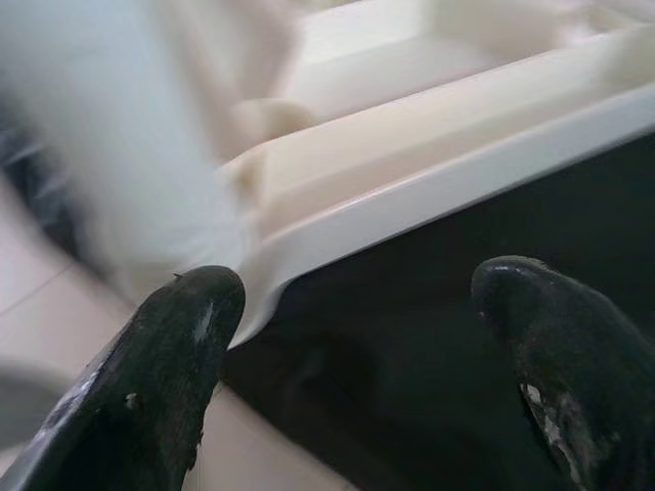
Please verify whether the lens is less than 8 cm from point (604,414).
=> Yes
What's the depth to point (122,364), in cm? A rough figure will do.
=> 6 cm
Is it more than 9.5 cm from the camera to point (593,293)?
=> No
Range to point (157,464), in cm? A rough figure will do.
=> 6 cm
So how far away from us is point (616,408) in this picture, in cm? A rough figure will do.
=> 6 cm
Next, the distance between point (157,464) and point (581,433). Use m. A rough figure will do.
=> 0.07 m
